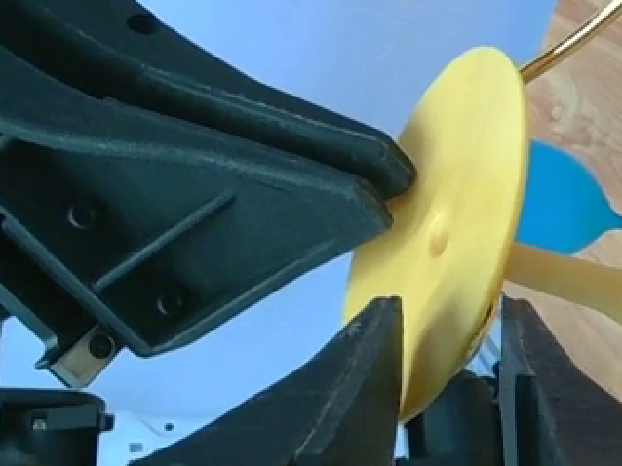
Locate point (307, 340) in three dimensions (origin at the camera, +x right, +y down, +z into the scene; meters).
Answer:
(0.001, 0.113, 0.912)

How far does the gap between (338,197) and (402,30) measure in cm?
63.1

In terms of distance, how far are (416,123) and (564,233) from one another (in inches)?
12.92

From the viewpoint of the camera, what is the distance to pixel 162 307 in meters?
0.218

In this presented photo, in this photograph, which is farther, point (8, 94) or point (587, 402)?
point (8, 94)

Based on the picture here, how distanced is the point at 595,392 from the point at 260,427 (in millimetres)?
38

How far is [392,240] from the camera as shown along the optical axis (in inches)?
7.02

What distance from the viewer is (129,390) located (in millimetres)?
879

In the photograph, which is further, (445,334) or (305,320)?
(305,320)

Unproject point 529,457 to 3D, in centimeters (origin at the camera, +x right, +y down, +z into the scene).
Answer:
(2.1, 2.1, 7.7)

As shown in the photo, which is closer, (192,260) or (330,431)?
(330,431)

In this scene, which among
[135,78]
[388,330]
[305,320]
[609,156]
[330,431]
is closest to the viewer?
[330,431]

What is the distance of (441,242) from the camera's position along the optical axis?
0.155 m

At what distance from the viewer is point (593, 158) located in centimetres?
64.8

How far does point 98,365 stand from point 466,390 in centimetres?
39.0

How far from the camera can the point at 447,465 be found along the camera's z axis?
1.794 feet

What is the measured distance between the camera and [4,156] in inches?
8.28

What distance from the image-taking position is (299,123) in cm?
18.8

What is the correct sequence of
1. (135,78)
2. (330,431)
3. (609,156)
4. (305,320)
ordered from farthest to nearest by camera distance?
1. (305,320)
2. (609,156)
3. (135,78)
4. (330,431)

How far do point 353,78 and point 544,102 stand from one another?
0.179 metres

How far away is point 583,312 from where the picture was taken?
0.635 meters

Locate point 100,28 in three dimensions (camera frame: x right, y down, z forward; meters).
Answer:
(-0.049, -0.050, 0.214)
